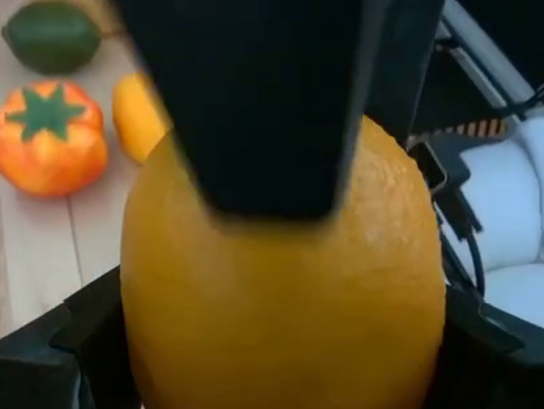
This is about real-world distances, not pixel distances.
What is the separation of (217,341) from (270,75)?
0.111ft

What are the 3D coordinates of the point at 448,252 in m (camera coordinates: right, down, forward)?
(0.145, 0.040, 0.372)

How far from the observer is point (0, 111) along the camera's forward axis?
0.827ft

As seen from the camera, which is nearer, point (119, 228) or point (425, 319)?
point (425, 319)

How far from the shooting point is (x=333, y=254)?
2.13 inches

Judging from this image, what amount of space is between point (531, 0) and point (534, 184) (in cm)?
136.3

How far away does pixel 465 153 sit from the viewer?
0.663 metres

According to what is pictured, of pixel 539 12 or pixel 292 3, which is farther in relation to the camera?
pixel 539 12

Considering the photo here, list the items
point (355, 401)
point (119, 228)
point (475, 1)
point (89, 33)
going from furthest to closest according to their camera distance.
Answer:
point (475, 1), point (89, 33), point (119, 228), point (355, 401)

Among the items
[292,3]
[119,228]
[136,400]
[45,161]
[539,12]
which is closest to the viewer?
[292,3]

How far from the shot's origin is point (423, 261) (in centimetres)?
6.1

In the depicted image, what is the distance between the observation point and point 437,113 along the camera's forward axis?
176.9cm

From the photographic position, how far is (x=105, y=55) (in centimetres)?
36.8

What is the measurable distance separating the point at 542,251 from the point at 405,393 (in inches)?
23.25

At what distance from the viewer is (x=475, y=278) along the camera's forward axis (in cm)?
36.1

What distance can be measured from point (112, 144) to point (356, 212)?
30.4 centimetres

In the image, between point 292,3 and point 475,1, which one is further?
point 475,1

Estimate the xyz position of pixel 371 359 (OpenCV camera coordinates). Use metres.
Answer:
(0.013, 0.020, 0.058)

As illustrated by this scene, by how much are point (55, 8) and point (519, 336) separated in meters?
0.376

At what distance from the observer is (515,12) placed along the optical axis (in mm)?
1672

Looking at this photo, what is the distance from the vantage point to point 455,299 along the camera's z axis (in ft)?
0.264

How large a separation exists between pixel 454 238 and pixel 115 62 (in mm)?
335

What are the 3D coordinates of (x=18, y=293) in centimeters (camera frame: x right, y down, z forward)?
(-16.2, 5.7, 25.3)
